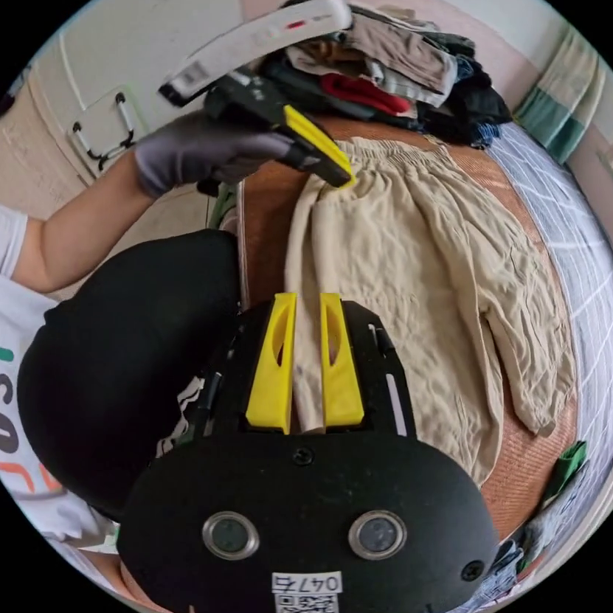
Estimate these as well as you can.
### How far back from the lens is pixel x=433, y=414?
0.18 metres.

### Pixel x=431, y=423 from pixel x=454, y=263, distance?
0.19 metres.

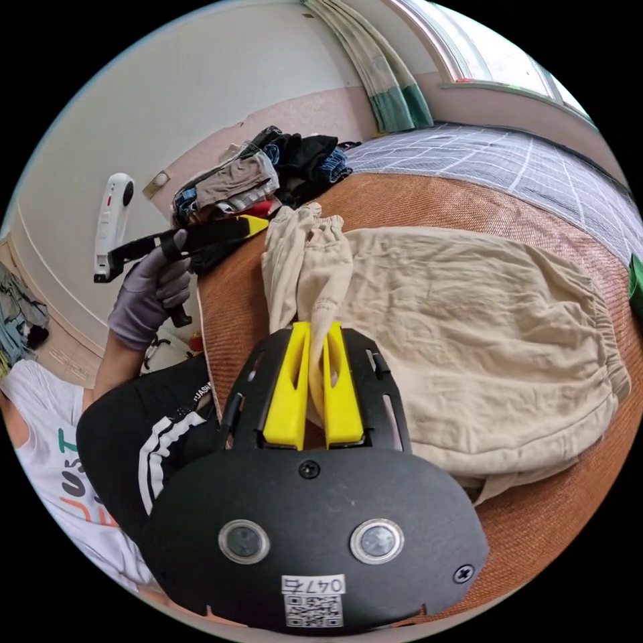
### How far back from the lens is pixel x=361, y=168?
0.51 metres.

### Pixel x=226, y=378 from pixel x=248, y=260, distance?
0.30 metres.

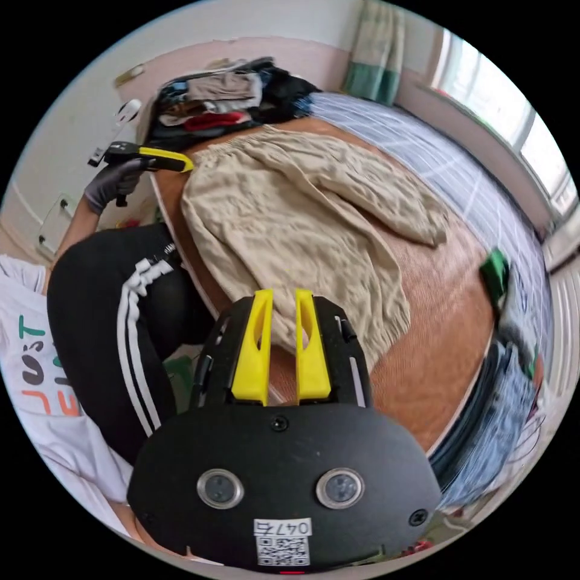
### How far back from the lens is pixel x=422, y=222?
0.28 metres.

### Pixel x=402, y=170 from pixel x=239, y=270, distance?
0.54 metres.

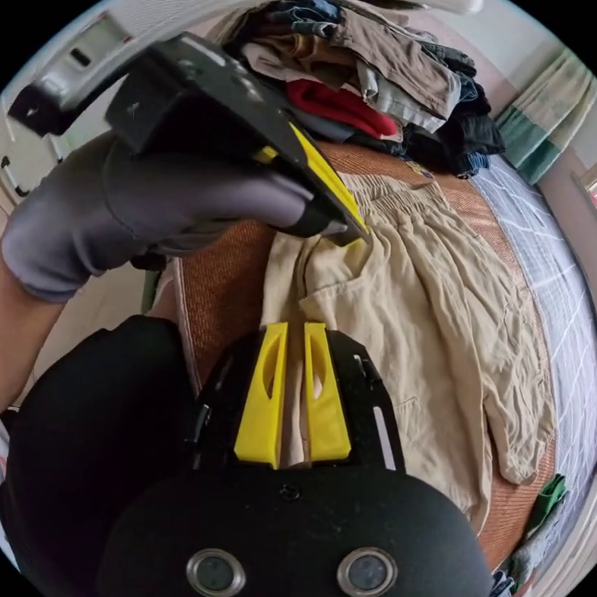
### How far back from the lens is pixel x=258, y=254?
0.21 metres.

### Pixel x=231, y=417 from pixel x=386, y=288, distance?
0.18 metres.

